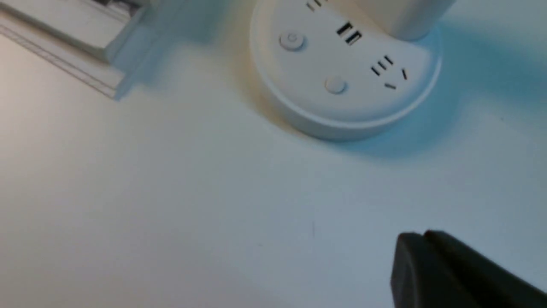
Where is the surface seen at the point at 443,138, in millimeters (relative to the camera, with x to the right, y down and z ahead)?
(128, -14, 292)

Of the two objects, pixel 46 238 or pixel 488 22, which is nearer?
pixel 46 238

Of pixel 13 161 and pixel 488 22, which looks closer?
pixel 13 161

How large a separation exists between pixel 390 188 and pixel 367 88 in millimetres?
75

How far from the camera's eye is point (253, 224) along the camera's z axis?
26.4 cm

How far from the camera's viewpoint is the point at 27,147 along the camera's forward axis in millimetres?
265

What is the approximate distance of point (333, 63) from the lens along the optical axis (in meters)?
0.261

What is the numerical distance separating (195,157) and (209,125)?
0.025 meters

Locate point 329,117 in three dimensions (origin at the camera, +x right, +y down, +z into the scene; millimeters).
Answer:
(37, -26, 254)

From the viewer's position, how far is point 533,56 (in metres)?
0.317

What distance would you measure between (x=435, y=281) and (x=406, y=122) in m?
0.219

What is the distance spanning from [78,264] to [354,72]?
8.61 inches

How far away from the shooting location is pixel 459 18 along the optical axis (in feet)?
1.046

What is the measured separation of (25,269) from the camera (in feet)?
0.802

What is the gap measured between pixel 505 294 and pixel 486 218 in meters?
0.220

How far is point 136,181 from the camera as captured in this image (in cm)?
26.5

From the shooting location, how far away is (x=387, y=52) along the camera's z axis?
0.264 meters

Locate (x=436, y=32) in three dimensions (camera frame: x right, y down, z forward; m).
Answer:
(0.115, -0.088, 0.274)

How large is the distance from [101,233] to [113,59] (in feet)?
0.411

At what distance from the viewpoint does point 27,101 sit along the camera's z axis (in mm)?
273
